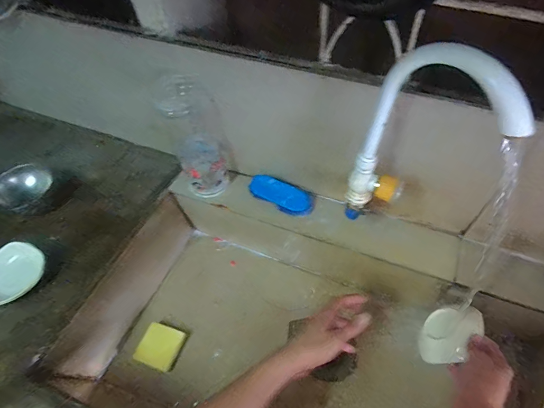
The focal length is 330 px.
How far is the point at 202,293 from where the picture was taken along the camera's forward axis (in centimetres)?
76.6

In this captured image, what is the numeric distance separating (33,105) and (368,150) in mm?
983

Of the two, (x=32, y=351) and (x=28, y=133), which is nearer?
(x=32, y=351)

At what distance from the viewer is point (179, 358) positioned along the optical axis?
698 millimetres

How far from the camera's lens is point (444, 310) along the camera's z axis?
53.7cm

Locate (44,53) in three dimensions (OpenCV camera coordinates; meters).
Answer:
(-0.414, -0.277, 0.662)

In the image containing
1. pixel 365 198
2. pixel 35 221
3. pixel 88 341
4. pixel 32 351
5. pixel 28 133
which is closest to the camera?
pixel 365 198

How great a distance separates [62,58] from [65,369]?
57.2cm

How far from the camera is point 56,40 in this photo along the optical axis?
629 mm

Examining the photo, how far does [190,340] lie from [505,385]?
565 mm

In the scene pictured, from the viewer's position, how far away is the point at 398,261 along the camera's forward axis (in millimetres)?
683

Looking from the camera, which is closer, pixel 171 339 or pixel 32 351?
pixel 32 351

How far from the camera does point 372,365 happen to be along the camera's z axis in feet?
2.108

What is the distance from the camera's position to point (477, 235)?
589mm

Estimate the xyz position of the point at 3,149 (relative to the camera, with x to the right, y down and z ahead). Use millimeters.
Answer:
(-603, -124, 826)

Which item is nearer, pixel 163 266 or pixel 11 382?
pixel 11 382

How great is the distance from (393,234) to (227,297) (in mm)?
391

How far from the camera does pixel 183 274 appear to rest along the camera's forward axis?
2.586 feet

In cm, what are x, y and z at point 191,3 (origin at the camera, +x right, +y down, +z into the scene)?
(-13.1, -33.2, 57.0)

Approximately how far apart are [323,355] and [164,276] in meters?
0.456

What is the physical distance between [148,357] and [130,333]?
81 mm

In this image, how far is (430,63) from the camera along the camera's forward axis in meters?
0.312

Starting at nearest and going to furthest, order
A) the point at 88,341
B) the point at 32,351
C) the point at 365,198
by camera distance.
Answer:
the point at 365,198 → the point at 32,351 → the point at 88,341
